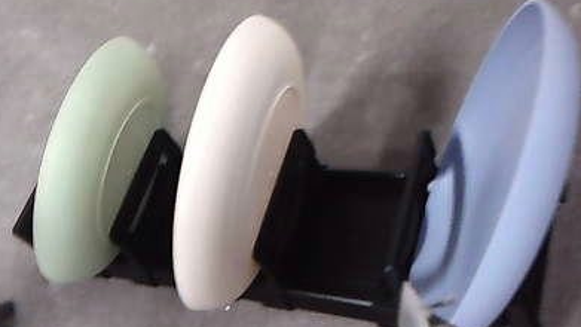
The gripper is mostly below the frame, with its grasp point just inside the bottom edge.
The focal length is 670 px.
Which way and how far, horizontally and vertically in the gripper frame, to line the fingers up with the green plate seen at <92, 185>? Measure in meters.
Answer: 0.08 meters to the left, 0.09 meters down.
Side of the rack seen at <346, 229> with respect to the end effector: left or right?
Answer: Right.
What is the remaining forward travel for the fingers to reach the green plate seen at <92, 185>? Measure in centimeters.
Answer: Approx. 32 centimeters.
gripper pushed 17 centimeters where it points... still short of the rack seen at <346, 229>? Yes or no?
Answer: Yes.
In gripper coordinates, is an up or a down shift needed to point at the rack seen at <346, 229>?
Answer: Down.
